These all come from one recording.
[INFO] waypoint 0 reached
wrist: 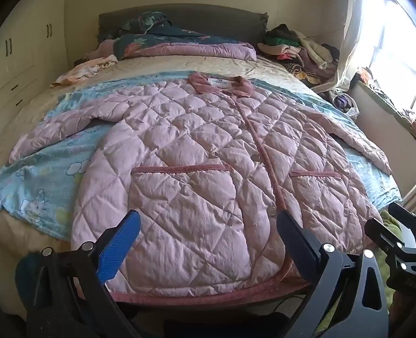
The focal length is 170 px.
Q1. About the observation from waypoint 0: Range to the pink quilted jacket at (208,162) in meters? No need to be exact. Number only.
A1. 0.27

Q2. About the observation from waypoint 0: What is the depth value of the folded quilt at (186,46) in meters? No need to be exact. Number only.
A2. 1.05

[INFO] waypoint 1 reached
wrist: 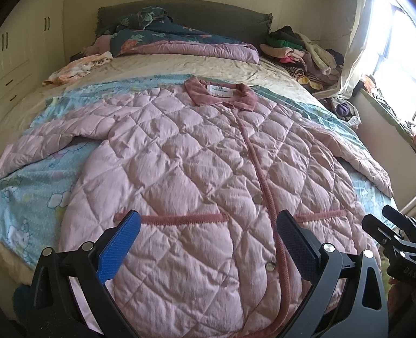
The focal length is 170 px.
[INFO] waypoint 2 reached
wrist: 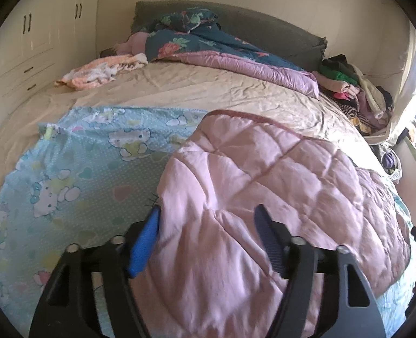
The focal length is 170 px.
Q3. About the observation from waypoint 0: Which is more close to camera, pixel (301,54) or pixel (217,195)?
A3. pixel (217,195)

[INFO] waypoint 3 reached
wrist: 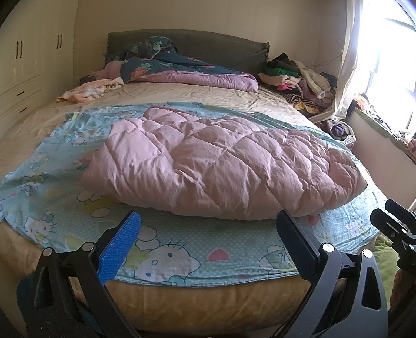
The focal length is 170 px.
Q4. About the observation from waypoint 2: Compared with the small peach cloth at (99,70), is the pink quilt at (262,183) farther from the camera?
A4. no

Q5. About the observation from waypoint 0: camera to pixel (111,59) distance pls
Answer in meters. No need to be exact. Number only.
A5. 0.89

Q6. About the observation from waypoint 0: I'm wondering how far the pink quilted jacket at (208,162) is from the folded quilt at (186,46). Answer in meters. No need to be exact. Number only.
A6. 1.25

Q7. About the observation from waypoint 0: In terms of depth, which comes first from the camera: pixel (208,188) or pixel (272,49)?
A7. pixel (208,188)

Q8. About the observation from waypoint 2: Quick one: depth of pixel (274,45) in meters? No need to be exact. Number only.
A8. 1.25

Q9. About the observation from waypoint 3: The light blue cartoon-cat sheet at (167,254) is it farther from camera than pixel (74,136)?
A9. no

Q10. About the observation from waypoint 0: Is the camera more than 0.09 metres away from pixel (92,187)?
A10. yes

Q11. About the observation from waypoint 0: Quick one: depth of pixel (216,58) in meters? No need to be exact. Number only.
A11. 1.08

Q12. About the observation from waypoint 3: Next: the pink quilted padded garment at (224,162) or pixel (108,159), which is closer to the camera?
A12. pixel (108,159)

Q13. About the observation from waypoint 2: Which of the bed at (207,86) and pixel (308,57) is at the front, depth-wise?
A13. bed at (207,86)

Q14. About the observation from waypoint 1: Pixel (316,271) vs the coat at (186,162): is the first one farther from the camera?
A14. no

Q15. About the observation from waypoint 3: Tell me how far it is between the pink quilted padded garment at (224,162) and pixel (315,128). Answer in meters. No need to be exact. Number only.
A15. 0.91

